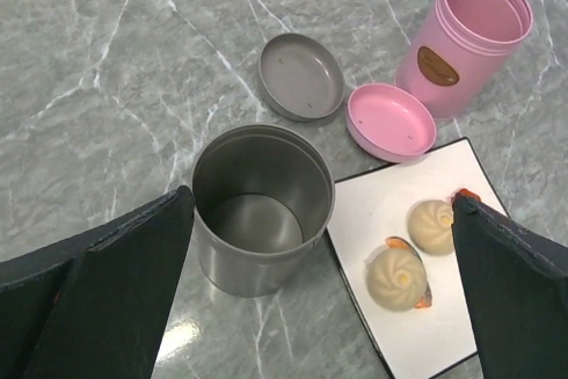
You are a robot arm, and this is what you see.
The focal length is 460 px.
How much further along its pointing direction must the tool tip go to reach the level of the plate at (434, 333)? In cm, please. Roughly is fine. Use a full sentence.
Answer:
Along the tool axis, the plate at (434, 333) sits beyond the tool tip by 6cm.
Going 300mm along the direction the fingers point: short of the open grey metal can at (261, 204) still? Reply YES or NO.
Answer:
NO
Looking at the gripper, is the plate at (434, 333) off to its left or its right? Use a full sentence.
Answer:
Horizontally, the plate at (434, 333) is offset from the gripper to the right.
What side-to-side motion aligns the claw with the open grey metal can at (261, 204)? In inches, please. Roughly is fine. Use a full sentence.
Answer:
The off-center distance of the open grey metal can at (261, 204) from the gripper centerline is 3in left.
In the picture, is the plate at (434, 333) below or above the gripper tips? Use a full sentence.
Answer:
In the picture, the plate at (434, 333) is below the gripper tips.
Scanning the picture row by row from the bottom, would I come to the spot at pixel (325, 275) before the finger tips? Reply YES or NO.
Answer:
YES.
